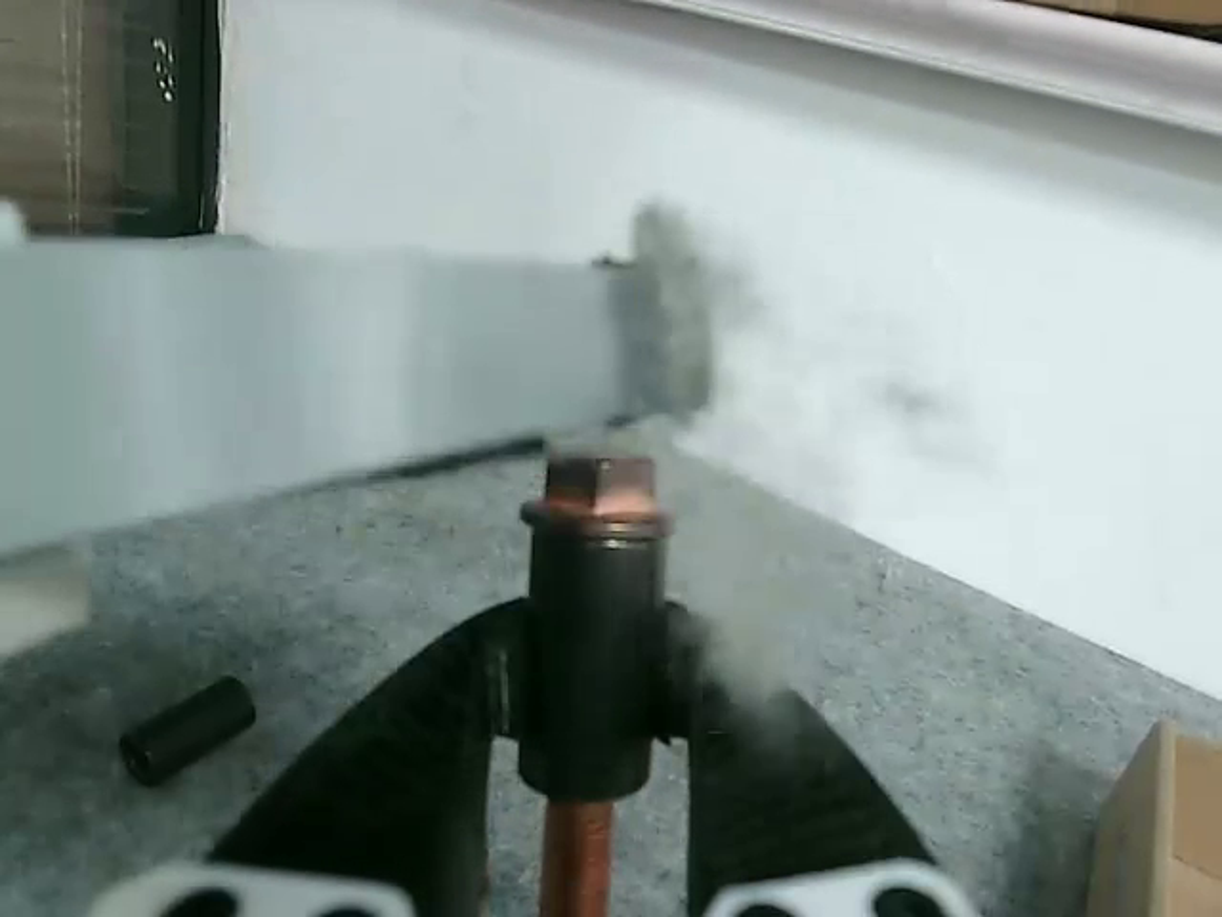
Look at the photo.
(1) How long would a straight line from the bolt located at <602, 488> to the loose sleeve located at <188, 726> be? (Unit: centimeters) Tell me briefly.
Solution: Approximately 20.8 cm.
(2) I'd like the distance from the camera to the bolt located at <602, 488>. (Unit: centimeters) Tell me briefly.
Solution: Approximately 10.5 cm.
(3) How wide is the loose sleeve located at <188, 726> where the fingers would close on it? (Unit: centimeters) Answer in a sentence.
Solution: It measures about 1.7 cm.
